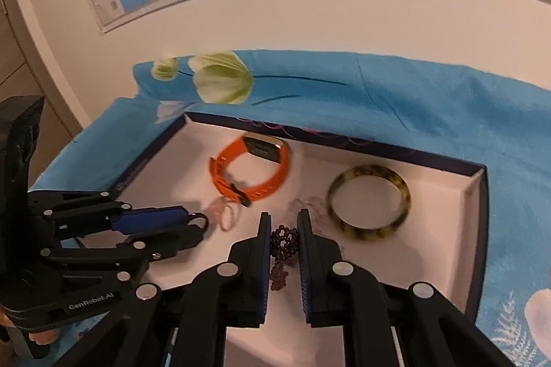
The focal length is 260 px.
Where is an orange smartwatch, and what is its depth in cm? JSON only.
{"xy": [262, 146], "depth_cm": 22.2}
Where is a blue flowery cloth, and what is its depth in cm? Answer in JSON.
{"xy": [376, 90], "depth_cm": 25.0}
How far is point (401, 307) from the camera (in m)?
0.062
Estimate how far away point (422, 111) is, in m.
0.233
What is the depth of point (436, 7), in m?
0.184
